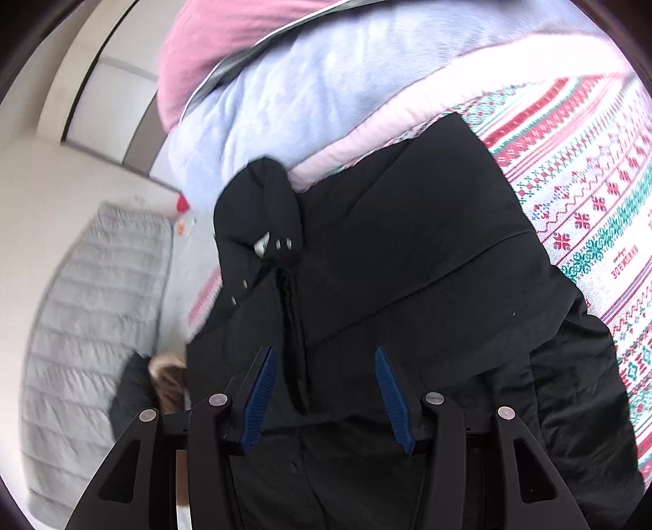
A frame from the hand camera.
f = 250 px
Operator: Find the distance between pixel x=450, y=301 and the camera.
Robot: 15.9 centimetres
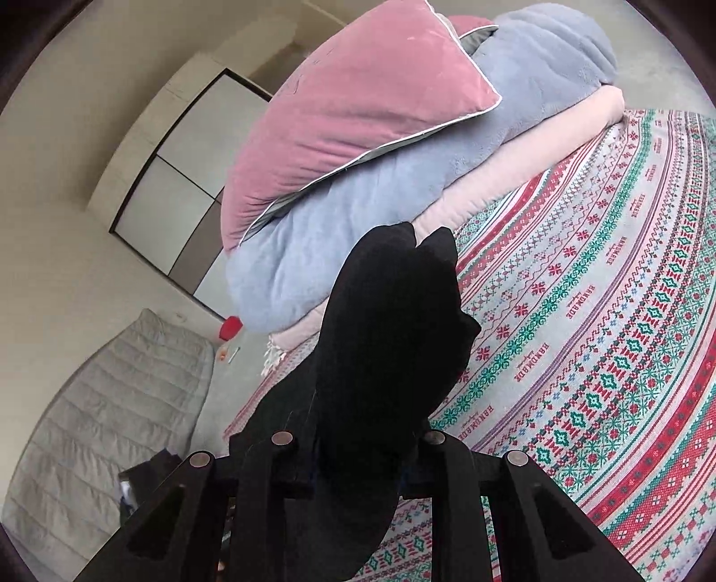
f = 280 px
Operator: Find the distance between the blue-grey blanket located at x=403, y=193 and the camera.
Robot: 39.9 centimetres
